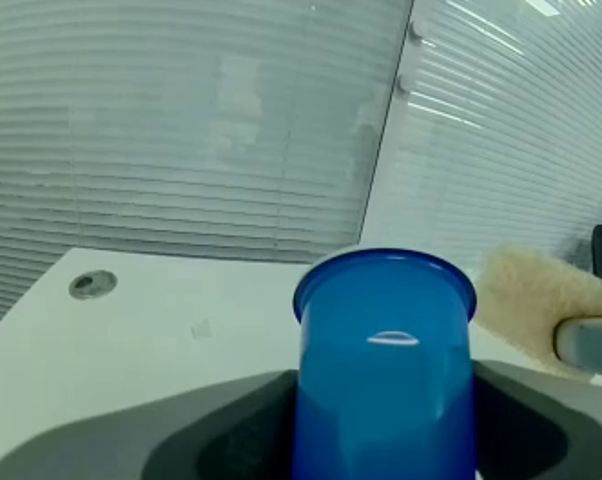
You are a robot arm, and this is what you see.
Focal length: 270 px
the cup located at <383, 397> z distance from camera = 0.078 m.
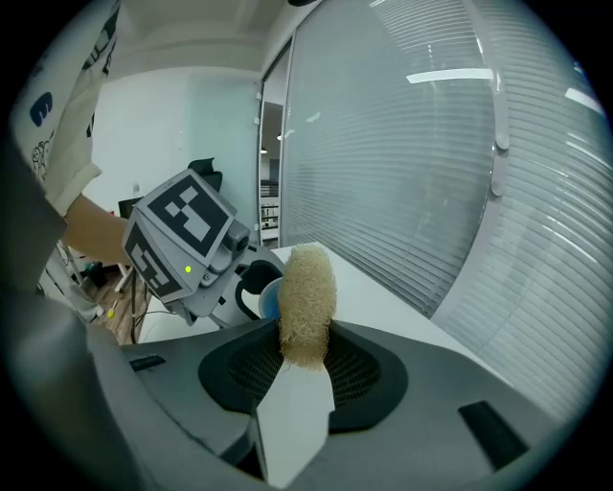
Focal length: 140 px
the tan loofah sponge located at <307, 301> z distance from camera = 0.092 m.
